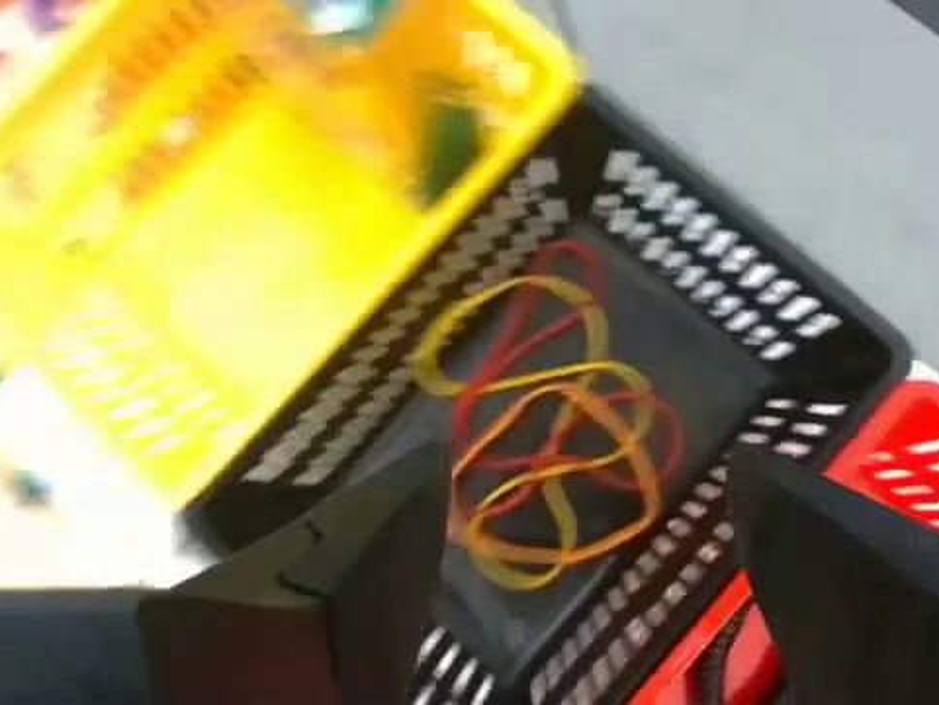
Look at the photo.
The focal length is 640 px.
Operator: If the goal is to get the red basket at (930, 461) farther from the photo's vertical midline, should I tap its right or left side?
Robot: left
Operator: When adding a border on one side to centre the yellow basket at (178, 228), which side is left without a border, right or left?
Robot: right
Operator: Would tapping the yellow basket at (178, 228) from the right move it closer to the middle of the image?
Robot: no
Operator: If the image were mistakenly rotated a full 360 degrees, which side of centre would the red basket at (930, 461) land on, right or left?
Robot: right
